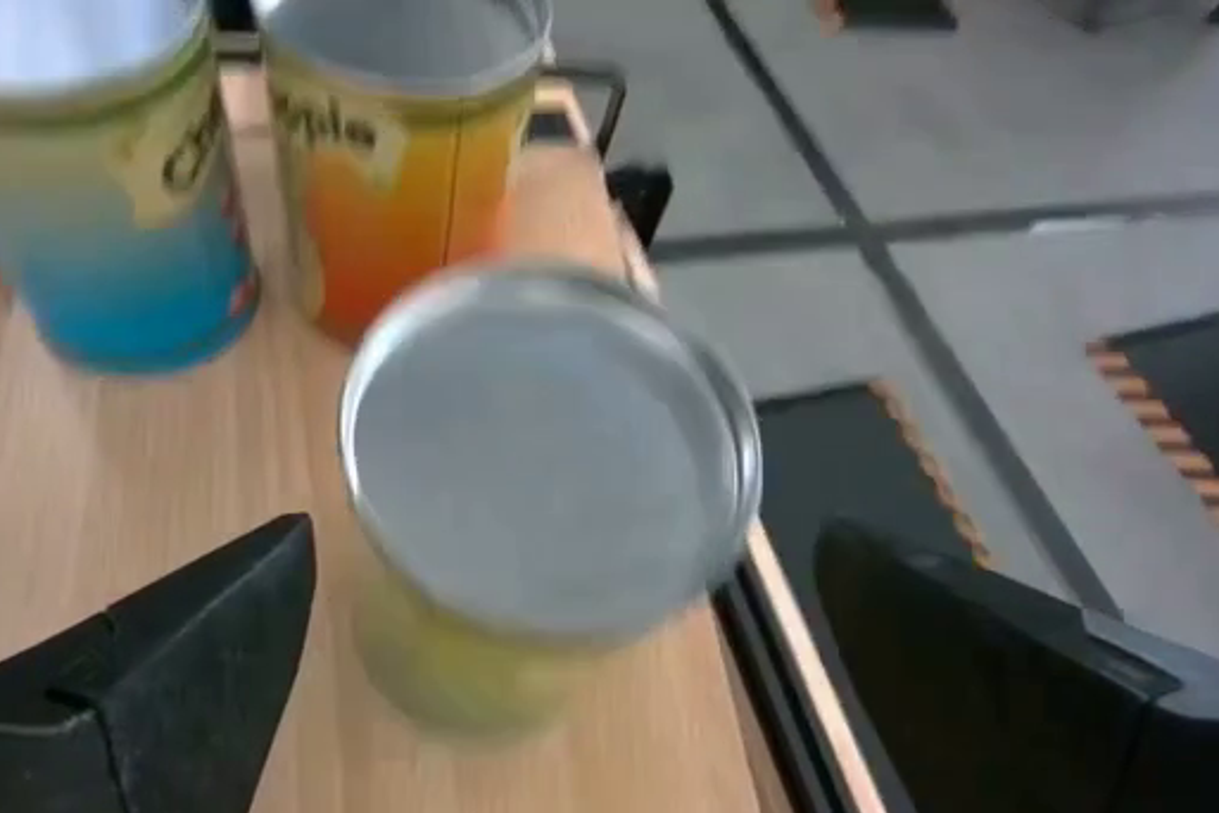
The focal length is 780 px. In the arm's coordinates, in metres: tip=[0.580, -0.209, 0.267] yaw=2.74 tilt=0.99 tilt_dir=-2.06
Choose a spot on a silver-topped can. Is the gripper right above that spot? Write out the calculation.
Silver-topped can: at (58, 93)
Spot straight below the gripper: (496, 740)
Error right in the picture ~ -0.099 m
Error up in the picture ~ 0.087 m
Picture right, in the arm's axes = (cos(yaw), sin(yaw)) = (cos(2.74), sin(2.74)) = (-0.920, 0.391)
Picture up, in the arm's axes = (-sin(yaw), cos(yaw)) = (-0.391, -0.920)
Move = error right * picture right + error up * picture up = -0.099 * (-0.920, 0.391) + 0.087 * (-0.391, -0.920) = (0.057, -0.119) m
Target = tip + move = (0.580, -0.209) + (0.057, -0.119) = (0.637, -0.328) m
Length of the move = sqrt(0.057**2 + (-0.119)**2) = 0.132 m
Lined up (within 0.02 m)? 0.132 >= 0.02, so no
